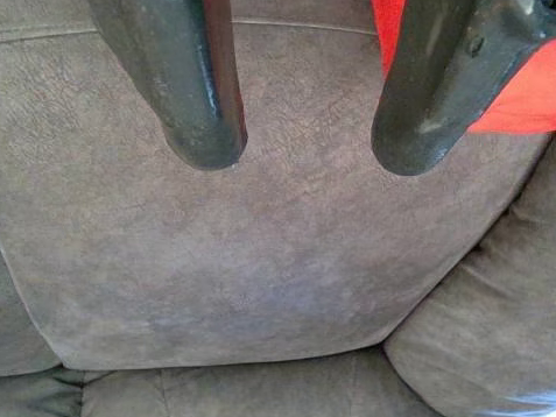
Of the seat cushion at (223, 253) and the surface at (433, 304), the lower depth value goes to the seat cushion at (223, 253).
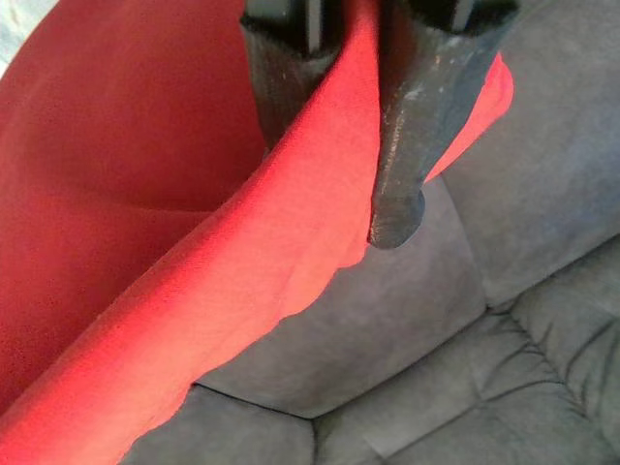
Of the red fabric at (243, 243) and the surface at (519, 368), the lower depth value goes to the red fabric at (243, 243).
